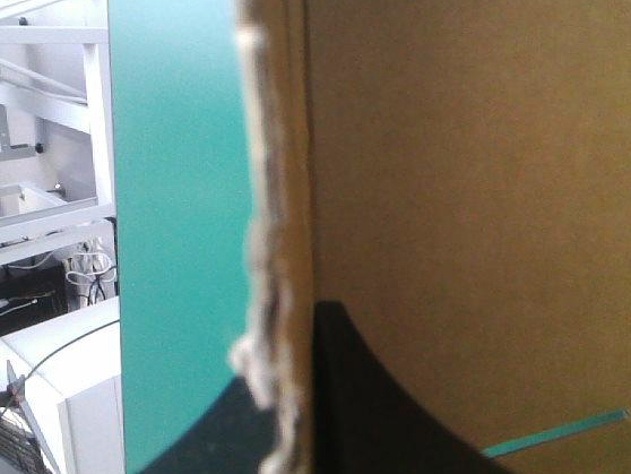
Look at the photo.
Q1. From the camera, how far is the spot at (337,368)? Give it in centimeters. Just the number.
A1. 9.0

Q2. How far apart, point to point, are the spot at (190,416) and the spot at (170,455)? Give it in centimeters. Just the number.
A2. 49.9

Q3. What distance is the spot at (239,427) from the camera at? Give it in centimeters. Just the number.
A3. 7.4

